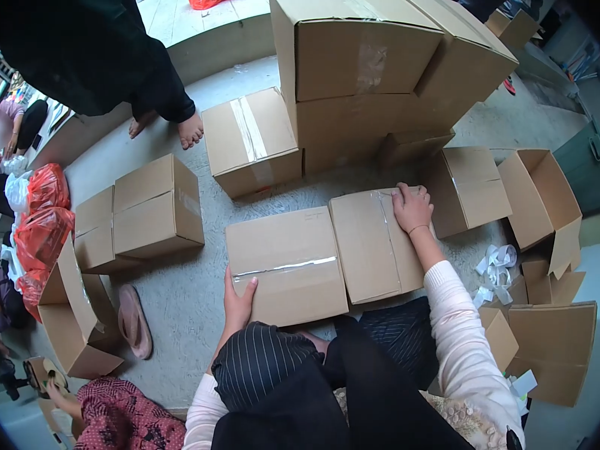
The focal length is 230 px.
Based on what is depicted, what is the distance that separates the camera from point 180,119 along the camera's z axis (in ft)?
2.369

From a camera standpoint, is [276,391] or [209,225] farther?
[209,225]

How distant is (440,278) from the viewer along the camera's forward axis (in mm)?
344

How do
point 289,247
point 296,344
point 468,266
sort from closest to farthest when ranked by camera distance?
1. point 296,344
2. point 289,247
3. point 468,266

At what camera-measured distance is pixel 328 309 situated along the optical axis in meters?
0.444

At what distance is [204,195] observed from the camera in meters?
0.686

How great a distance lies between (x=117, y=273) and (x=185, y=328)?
0.346m

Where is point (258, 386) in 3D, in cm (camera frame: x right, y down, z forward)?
(-4.8, 18.1, 21.0)

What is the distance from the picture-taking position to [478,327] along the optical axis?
0.243 m

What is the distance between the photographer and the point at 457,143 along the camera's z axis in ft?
2.368

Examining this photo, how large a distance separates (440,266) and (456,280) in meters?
0.043

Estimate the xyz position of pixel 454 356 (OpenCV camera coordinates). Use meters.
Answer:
(0.214, 0.179, 0.227)

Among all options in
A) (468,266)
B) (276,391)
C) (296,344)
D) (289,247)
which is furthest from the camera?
(468,266)

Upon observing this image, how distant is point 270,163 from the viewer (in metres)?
0.539

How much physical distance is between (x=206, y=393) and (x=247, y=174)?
0.501 metres

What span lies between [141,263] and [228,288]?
0.422 m

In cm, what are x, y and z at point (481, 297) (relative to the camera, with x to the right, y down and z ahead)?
(60.5, 23.5, 56.3)

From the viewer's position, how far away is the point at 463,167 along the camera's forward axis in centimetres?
50.5

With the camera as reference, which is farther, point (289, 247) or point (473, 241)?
point (473, 241)

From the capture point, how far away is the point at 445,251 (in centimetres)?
63.0

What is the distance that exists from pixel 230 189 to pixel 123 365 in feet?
2.625

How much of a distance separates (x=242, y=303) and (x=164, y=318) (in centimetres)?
39.6
